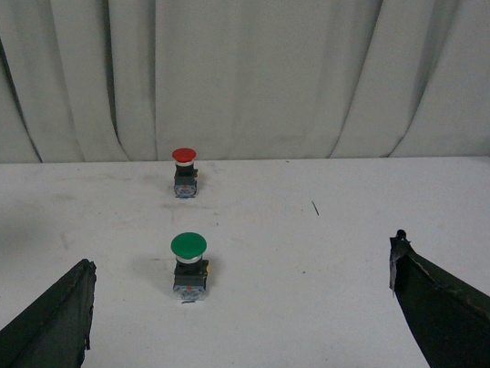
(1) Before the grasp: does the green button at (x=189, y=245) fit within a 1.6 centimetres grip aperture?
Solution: no
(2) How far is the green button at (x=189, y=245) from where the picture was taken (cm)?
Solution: 38.3 centimetres or so.
